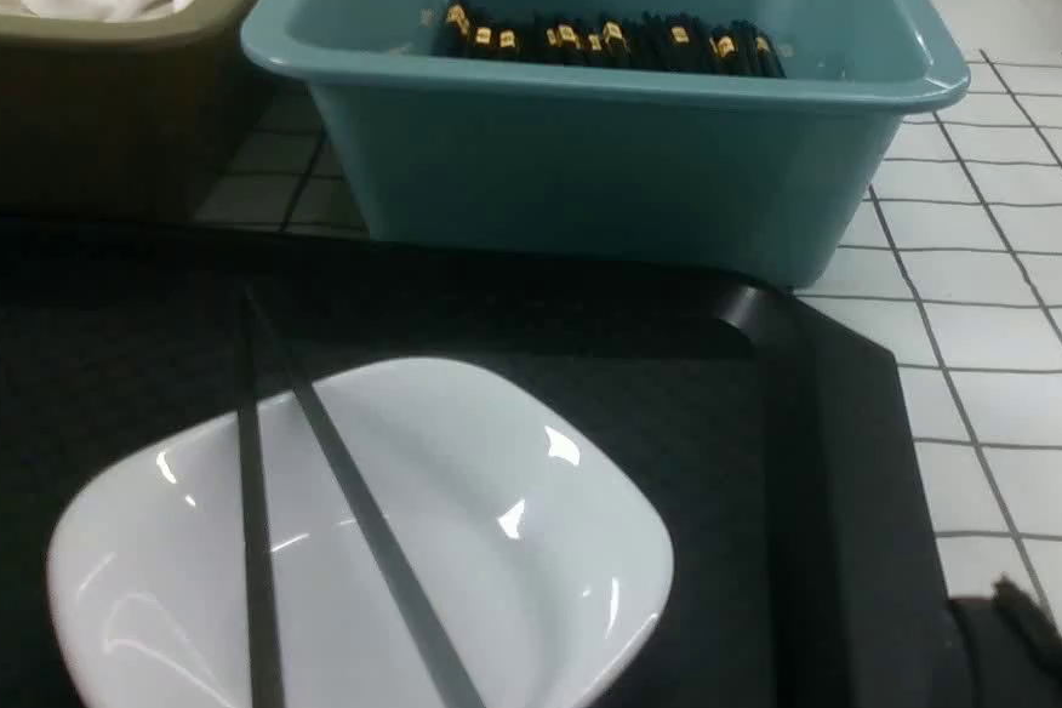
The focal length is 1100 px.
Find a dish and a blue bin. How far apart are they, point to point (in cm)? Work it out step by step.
Dish: pixel (512, 504), depth ~ 28.7 cm
Blue bin: pixel (685, 169), depth ~ 36.7 cm
Gap across the image ~ 11.3 cm
Depth gap = 36.7 - 28.7 = 8.0 cm
Straight-line distance = sqrt(gap across the image**2 + depth gap**2) = sqrt(11.3**2 + 8.0**2) = 13.8 cm
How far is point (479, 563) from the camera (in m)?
0.280
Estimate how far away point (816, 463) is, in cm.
30.1
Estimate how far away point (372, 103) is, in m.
0.340
